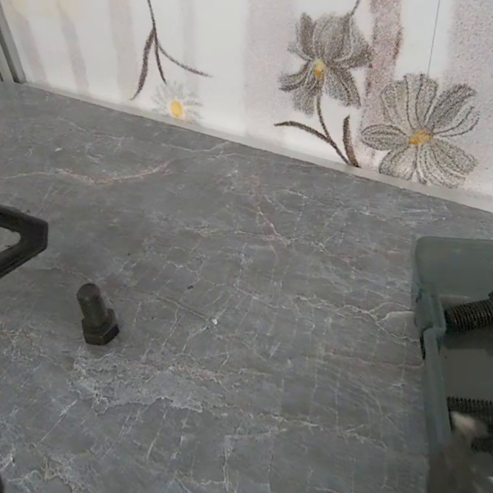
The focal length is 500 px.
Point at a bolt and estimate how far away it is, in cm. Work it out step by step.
Pixel: (100, 323)
Opposite edges: (89, 283), (104, 344)
Span in the image = sqrt((104 - 89)^2 + (344 - 283)^2) = 63 px
Physical span ≈ 4.4 cm
Depth = focal length * physical span / span in the image = 500 * 4.4 / 63 = 34.9 cm
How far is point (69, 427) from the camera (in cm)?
30.7
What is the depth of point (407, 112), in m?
0.455
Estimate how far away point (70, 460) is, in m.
0.292
